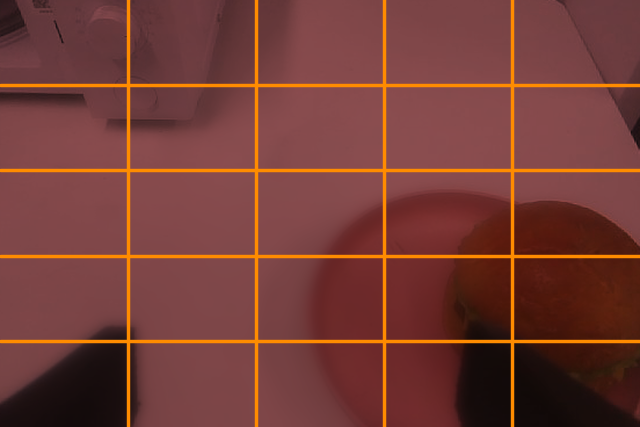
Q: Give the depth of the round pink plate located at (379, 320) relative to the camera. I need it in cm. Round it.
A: 40 centimeters.
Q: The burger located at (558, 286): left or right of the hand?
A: Right.
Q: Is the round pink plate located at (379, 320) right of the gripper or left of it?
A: Right.
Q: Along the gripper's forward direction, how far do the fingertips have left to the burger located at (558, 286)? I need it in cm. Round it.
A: 15 centimeters.
